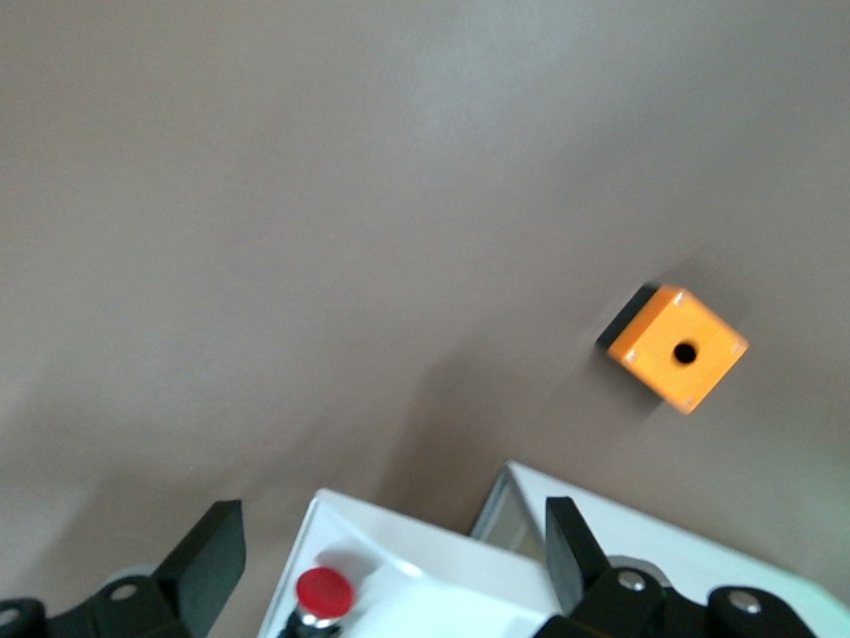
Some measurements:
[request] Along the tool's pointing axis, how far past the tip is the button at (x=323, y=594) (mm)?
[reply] 142 mm forward.
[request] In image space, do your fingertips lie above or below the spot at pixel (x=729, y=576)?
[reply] The fingertips appear above the spot at pixel (x=729, y=576) in the frame.
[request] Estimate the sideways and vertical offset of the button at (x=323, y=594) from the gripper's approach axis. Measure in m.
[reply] Move 0.053 m to the left and 0.129 m down.
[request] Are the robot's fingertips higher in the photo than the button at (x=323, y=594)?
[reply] Yes.
